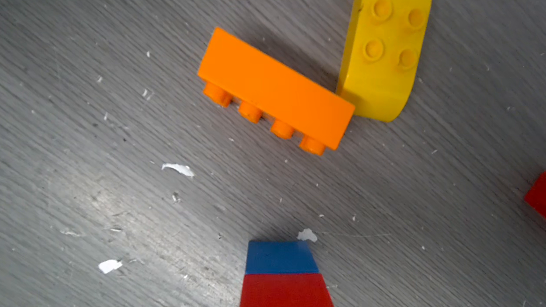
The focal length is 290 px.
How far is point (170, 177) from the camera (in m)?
0.147
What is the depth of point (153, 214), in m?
0.149
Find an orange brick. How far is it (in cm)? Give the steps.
Position in the image: (240, 72)
Edges: (203, 57), (342, 136)
Apparent size = sqrt((342 - 203)^2 + (136 - 57)^2) = 160 px
True size ≈ 6.1 cm
Distance = focal length * true size / apparent size = 290 * 6.1 / 160 = 11.1 cm
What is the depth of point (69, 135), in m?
0.141
